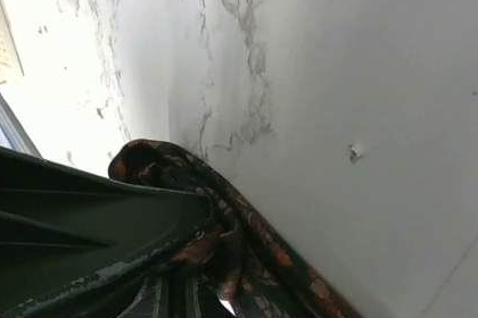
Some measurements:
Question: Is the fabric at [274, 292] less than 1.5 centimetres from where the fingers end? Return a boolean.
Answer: false

